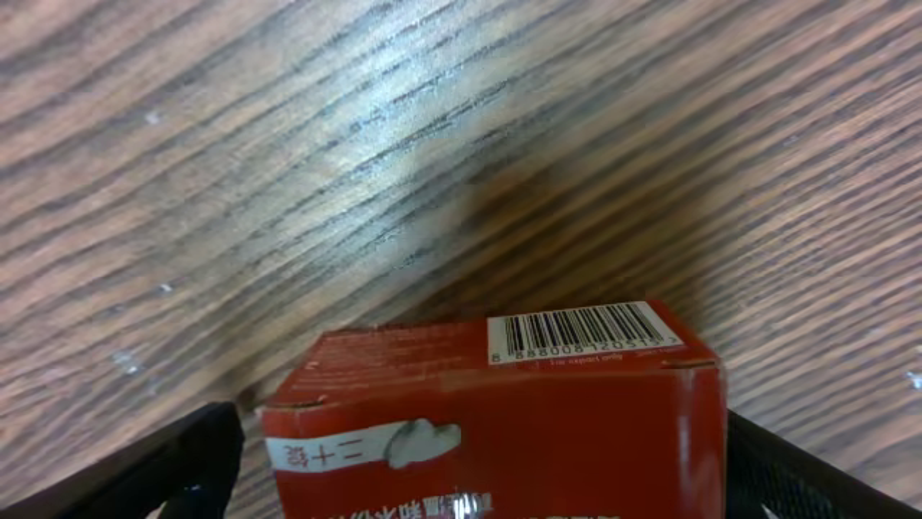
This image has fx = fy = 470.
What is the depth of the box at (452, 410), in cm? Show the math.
Physical span ≈ 7.0 cm
Opposite edges: (264, 410), (725, 410)
Span in the image = 725 − 264 = 461 px
Distance = focal length × physical span ÷ span in the image = 470 × 7.0 ÷ 461 = 7.1 cm
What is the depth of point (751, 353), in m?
0.096
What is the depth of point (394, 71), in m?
0.088
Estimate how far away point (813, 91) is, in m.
0.085
